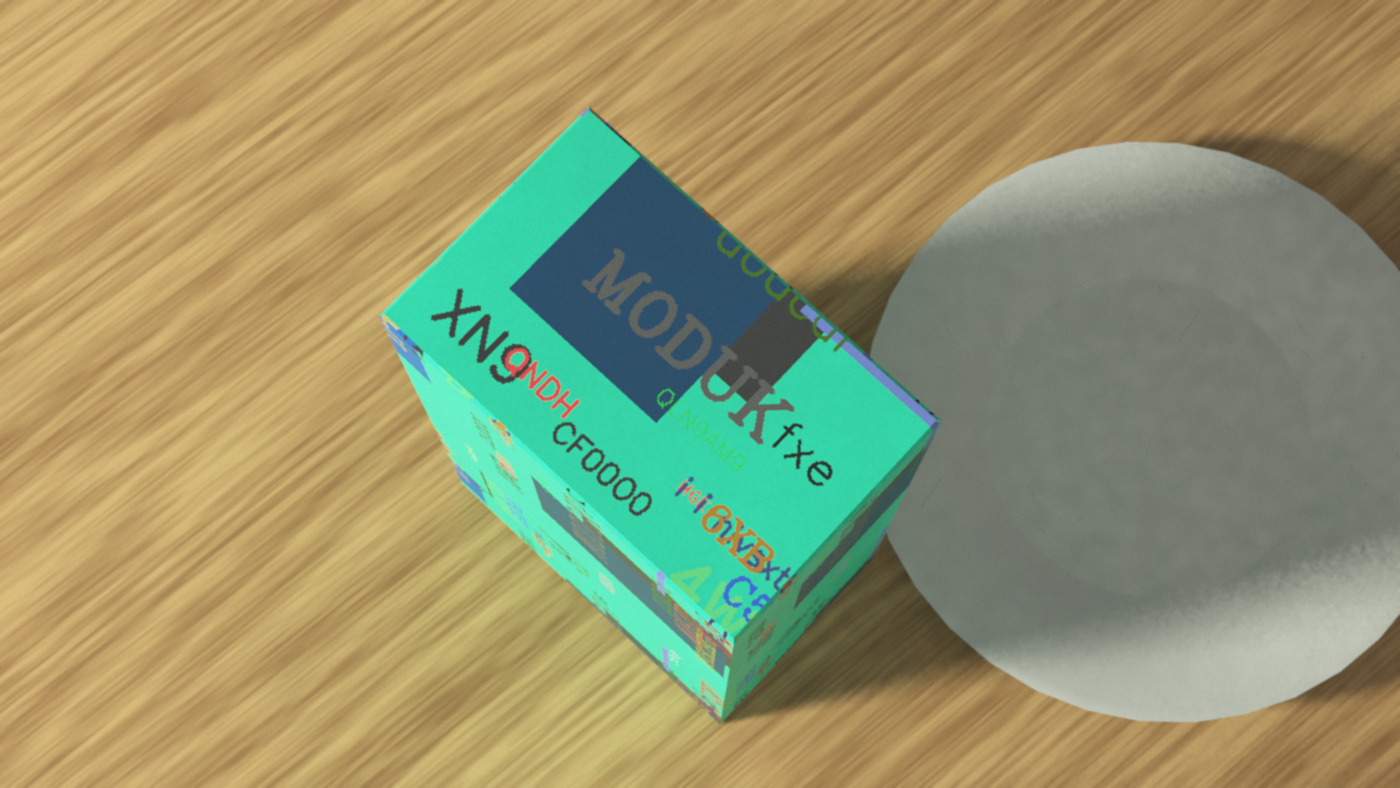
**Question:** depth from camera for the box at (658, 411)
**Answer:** 431 mm

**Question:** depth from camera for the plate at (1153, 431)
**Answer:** 599 mm

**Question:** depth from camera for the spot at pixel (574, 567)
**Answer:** 544 mm

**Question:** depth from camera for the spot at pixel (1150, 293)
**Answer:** 608 mm

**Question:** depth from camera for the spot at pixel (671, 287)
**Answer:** 436 mm

